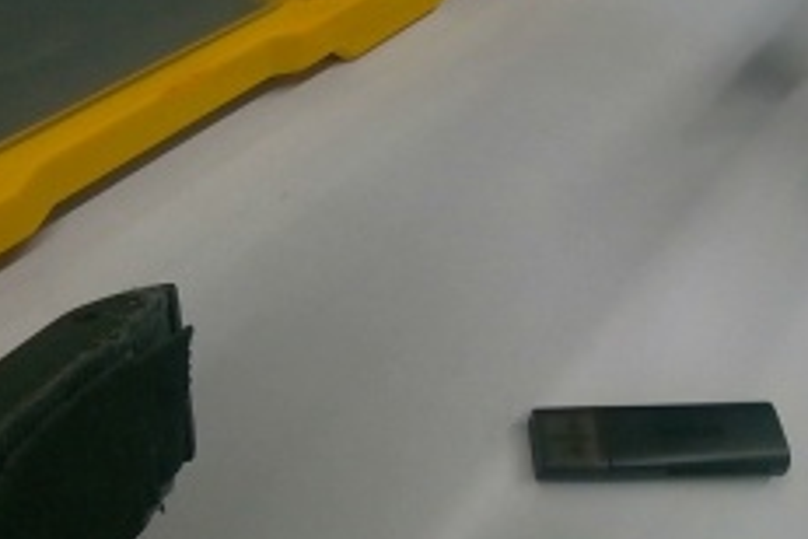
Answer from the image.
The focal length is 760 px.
I need the length of the dark USB stick. I need it in centimeters. Leave out the unit. 6.1
Measure the width of the dark USB stick from the image. I need it in centimeters. Leave out the unit. 1.5
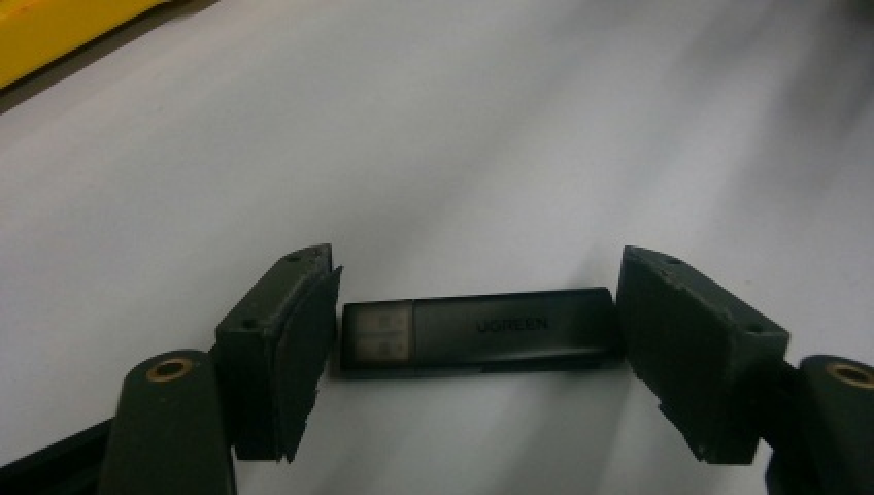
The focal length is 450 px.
I need the length of the black UGREEN USB stick. I need it in centimeters. Leave out the unit. 5.9
Measure the width of the black UGREEN USB stick from the image. I need it in centimeters. Leave out the unit. 1.7
